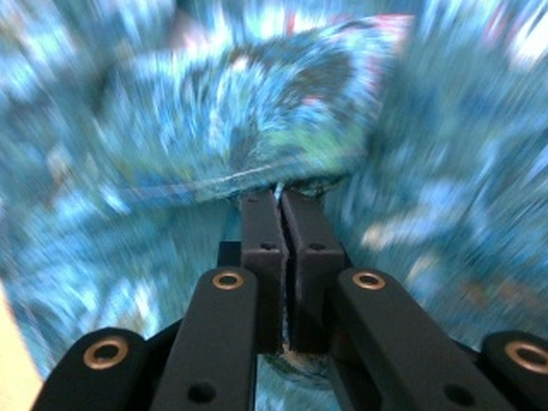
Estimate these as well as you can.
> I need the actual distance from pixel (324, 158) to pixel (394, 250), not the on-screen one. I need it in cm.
About 3.4 cm
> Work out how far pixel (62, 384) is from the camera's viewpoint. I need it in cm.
About 4.9 cm
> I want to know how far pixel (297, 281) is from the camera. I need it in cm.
About 8.2 cm
